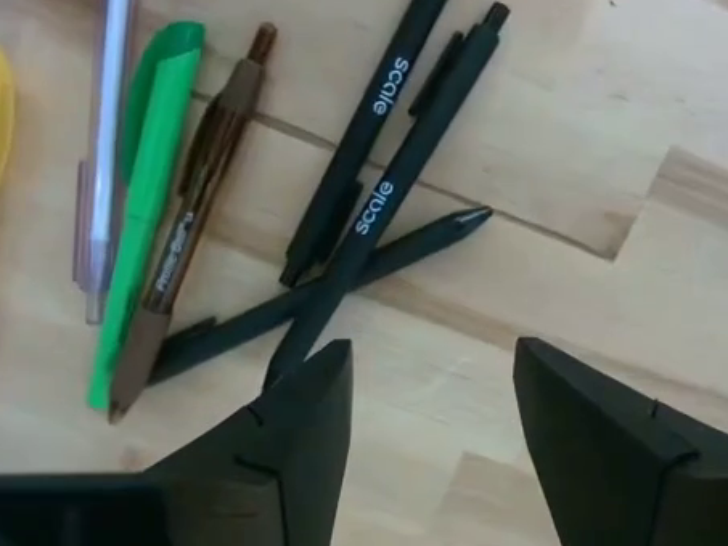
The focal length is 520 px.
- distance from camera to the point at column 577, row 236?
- roughly 18 centimetres
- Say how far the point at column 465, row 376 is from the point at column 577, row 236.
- roughly 7 centimetres
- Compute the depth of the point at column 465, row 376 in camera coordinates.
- roughly 19 centimetres
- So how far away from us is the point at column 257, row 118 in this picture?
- roughly 18 centimetres
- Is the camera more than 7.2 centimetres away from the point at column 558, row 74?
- yes
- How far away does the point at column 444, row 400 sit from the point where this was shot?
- roughly 20 centimetres
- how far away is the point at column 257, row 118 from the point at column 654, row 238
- roughly 14 centimetres
